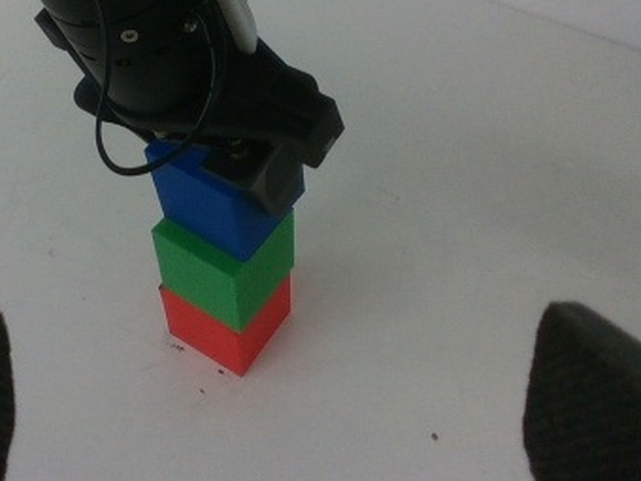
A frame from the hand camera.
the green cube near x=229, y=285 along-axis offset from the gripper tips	24.7 cm
